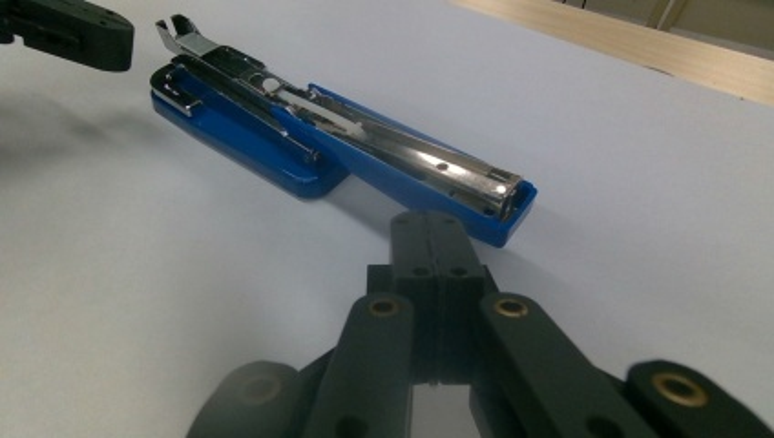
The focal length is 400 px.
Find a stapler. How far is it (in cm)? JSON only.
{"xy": [366, 152], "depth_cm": 15.5}
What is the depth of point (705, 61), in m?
0.285
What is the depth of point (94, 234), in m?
0.172
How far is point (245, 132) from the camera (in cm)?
19.6
